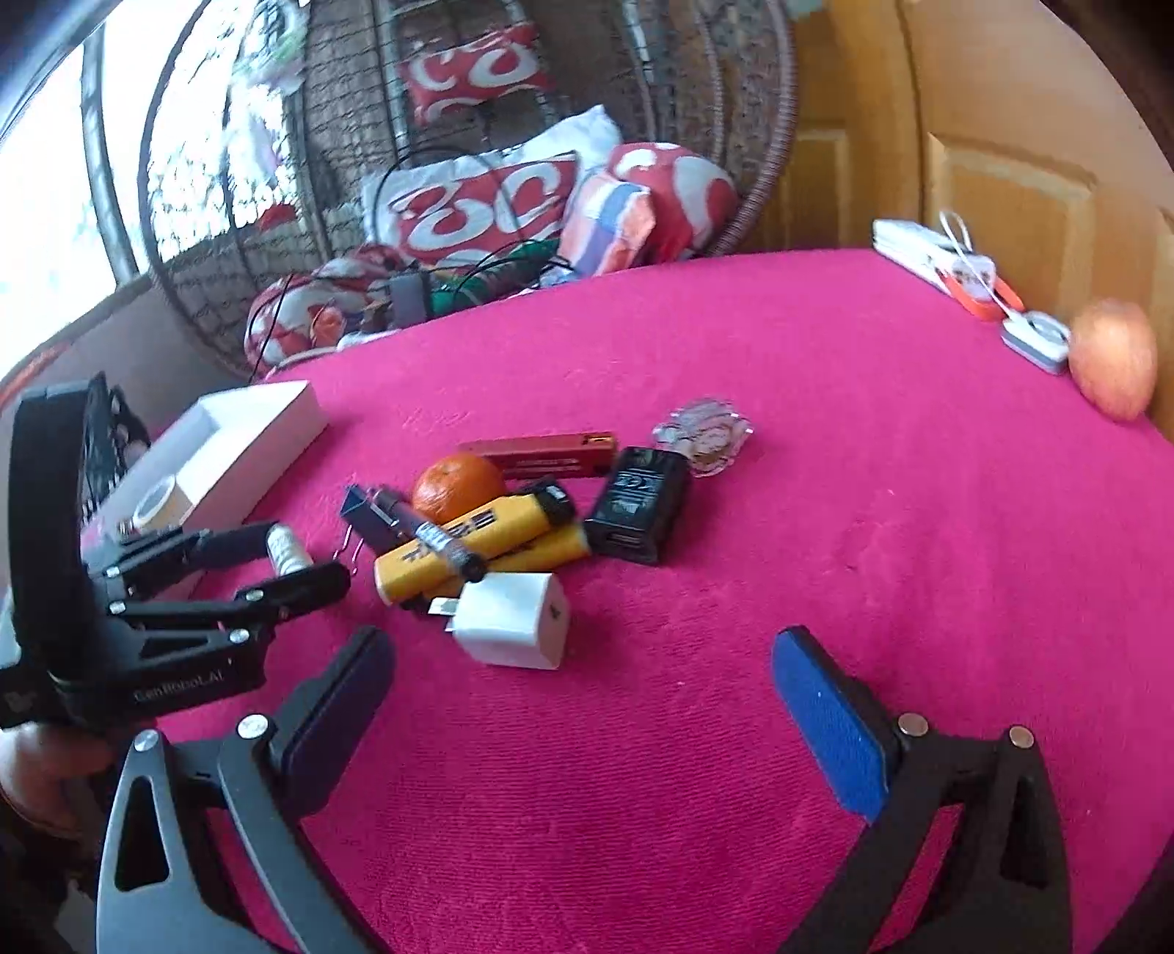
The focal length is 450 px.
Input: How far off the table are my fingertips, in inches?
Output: around 0.9in
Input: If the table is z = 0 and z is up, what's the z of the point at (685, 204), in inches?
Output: around 2.5in
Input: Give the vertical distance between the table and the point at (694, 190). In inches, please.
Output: around 3.0in
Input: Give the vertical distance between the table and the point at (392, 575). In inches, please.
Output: around 1.0in
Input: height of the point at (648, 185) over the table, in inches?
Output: around 3.4in
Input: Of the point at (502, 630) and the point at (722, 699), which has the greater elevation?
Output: the point at (502, 630)
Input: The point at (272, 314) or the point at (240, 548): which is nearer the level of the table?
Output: the point at (240, 548)
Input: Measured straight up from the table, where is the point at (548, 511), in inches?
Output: around 0.9in
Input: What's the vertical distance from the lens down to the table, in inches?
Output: around 5.3in
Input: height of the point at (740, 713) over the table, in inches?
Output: around 0.0in
